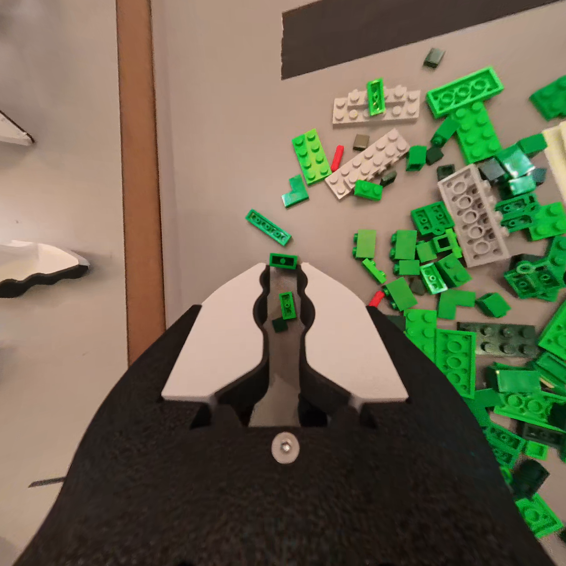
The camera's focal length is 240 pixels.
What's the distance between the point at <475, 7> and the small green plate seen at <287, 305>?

20.1 cm

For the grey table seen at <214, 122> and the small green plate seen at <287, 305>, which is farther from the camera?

the grey table

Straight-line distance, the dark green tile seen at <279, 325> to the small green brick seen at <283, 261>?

3.9 cm

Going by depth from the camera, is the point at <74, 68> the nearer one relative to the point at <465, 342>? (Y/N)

N

